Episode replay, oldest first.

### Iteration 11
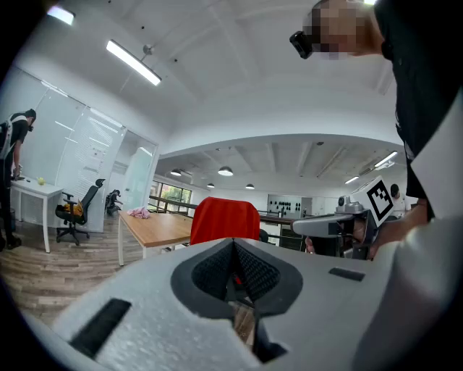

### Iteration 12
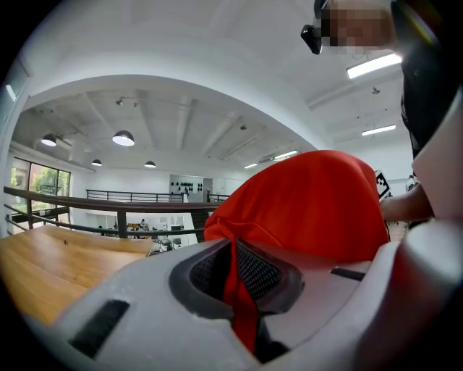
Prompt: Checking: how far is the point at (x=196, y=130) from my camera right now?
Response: 4.31 metres.

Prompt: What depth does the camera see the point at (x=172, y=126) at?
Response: 3.91 metres.

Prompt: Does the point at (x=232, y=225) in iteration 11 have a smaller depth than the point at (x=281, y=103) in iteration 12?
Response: Yes.

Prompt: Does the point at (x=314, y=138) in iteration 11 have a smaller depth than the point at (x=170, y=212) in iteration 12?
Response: No.

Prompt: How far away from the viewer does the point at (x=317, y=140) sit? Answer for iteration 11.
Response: 1.37 metres.

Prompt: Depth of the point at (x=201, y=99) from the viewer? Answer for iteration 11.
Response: 2.51 metres.

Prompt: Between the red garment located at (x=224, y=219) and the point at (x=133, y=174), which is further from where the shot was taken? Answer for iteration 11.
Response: The point at (x=133, y=174).

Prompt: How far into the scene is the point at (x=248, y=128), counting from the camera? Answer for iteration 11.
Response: 1.76 metres.

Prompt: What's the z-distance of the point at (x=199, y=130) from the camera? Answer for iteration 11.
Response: 2.32 metres.

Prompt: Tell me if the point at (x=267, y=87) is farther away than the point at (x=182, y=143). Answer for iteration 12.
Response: No.

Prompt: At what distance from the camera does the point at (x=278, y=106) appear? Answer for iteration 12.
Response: 1.59 metres.

